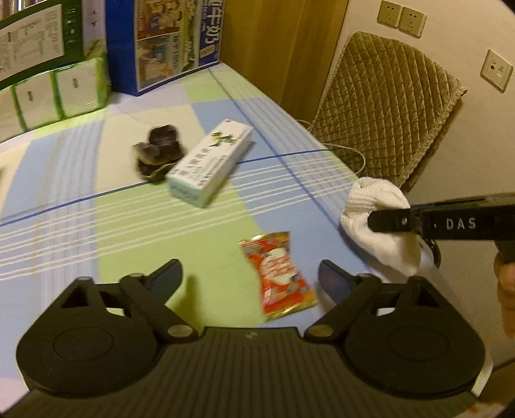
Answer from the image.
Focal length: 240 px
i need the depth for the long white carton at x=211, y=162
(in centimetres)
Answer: around 23.4 cm
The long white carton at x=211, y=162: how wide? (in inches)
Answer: around 1.8 in
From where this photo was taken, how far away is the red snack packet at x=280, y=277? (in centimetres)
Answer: around 17.9 cm
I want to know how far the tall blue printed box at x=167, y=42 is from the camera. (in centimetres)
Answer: around 36.4 cm
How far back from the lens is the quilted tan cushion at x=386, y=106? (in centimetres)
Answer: around 58.4 cm
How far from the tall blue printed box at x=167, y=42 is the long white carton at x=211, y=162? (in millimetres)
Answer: around 321 mm
